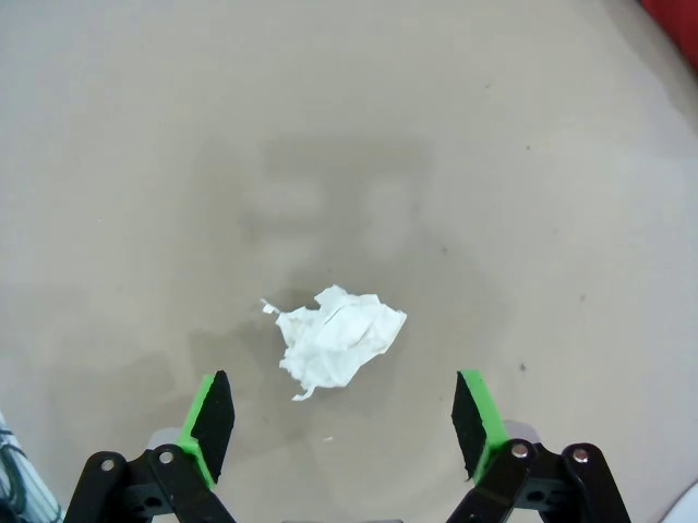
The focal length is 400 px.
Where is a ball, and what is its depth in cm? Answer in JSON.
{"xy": [340, 337], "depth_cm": 16.2}
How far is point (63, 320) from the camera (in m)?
0.186
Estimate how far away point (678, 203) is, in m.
0.192
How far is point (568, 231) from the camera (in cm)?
19.1
